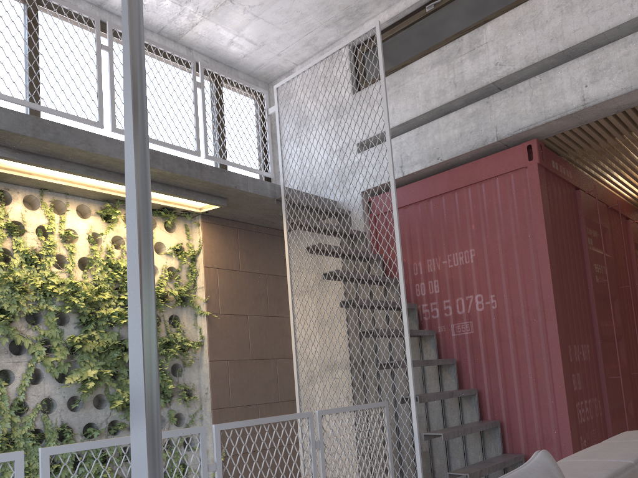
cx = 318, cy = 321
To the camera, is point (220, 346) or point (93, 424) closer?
point (93, 424)

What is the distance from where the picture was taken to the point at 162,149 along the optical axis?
5.87 meters

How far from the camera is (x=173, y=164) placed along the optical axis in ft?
15.5

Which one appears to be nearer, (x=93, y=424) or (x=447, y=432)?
(x=447, y=432)

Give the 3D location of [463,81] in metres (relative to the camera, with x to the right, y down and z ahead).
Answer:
(1.38, -2.30, 5.22)

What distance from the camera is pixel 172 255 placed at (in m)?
5.76

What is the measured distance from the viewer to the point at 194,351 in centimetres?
580

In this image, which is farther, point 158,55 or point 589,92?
point 158,55

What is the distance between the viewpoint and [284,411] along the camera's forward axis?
6379 millimetres

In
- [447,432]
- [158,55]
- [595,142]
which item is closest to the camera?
[447,432]

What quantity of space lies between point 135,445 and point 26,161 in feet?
10.8

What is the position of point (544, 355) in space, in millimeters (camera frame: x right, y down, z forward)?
(1958, 294, 4749)

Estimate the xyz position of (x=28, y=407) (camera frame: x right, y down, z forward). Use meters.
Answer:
(-2.42, 0.72, 4.55)

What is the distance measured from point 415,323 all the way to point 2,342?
370 cm

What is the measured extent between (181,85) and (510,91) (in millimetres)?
3556

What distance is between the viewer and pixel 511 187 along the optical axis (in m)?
4.99

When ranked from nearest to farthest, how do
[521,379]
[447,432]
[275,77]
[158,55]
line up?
[447,432] → [521,379] → [158,55] → [275,77]

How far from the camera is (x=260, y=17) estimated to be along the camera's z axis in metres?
5.85

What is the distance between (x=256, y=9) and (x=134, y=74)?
15.1 feet

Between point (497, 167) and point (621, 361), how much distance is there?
8.63 feet

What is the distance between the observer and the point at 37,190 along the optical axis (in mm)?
4836

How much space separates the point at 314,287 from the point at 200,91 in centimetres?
248

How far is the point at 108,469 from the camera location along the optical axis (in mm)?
4803
